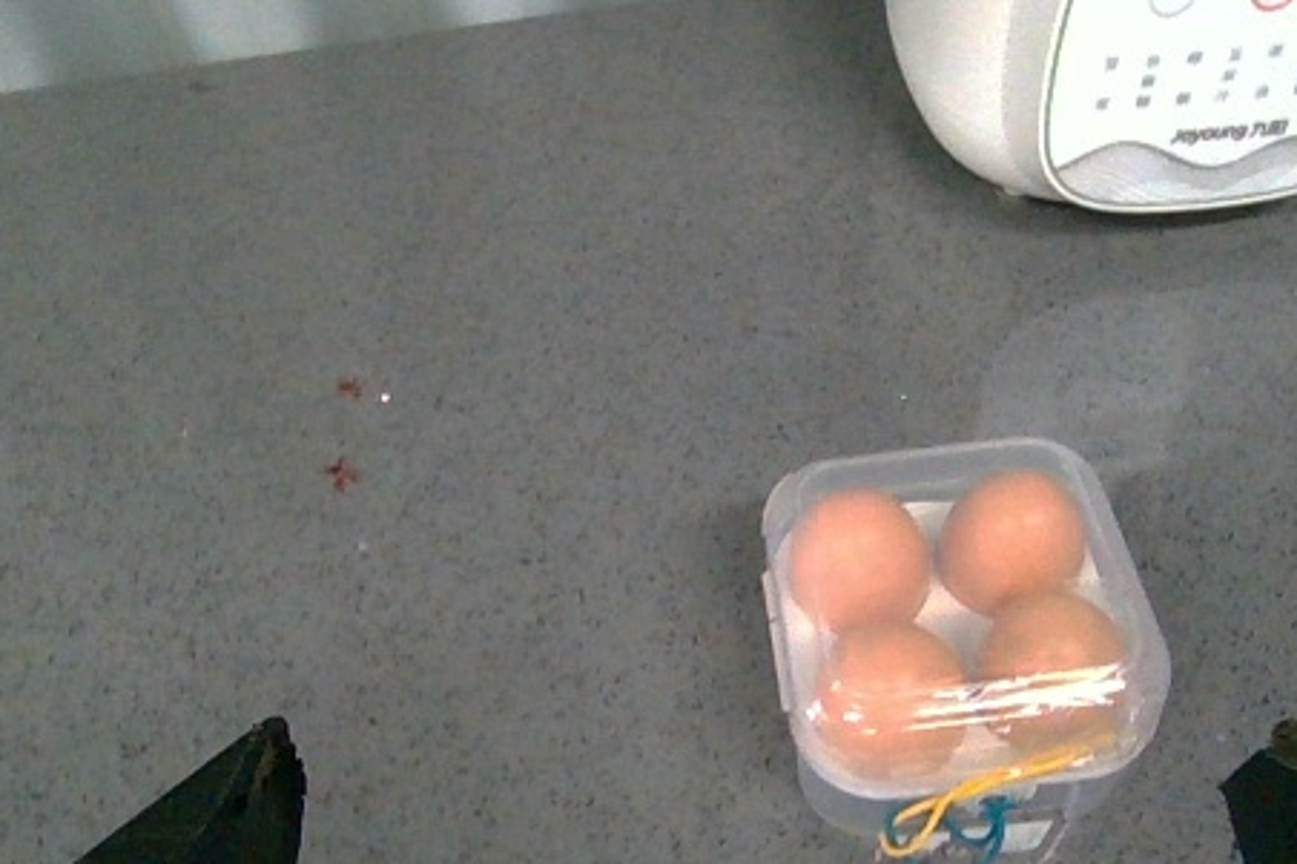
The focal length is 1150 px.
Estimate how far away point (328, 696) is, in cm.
37.6
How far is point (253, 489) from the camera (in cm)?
43.9
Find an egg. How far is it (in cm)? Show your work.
Position in the image: (1014, 541)
Opposite edges: (938, 565), (1077, 511)
Size in the image = sqrt((1077 - 938)^2 + (565 - 511)^2) = 149 px
Real size: about 4.2 cm
Depth = focal length * real size / size in the image = 1150 * 4.2 / 149 = 32.4 cm
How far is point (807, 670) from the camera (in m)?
0.316
